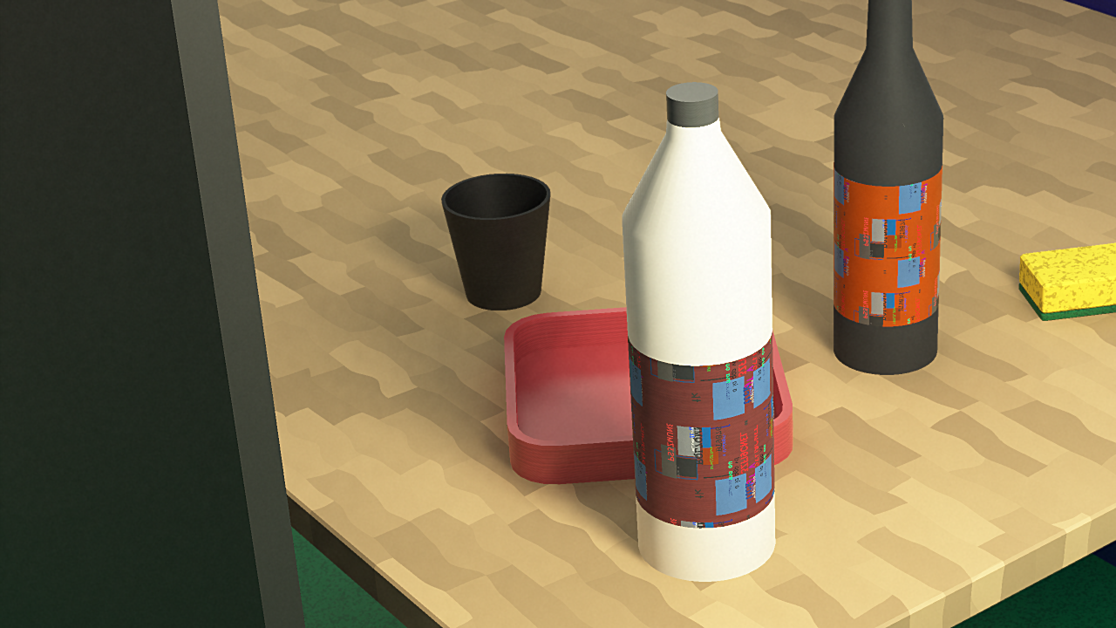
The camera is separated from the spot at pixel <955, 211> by 1.79m.
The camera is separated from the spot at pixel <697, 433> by 1.30m.
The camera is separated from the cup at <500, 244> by 1.65m.
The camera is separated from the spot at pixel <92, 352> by 1.08m.
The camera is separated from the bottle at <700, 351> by 1.27m.
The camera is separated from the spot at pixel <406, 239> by 1.81m.
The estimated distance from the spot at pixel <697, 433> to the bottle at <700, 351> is 0.06m.
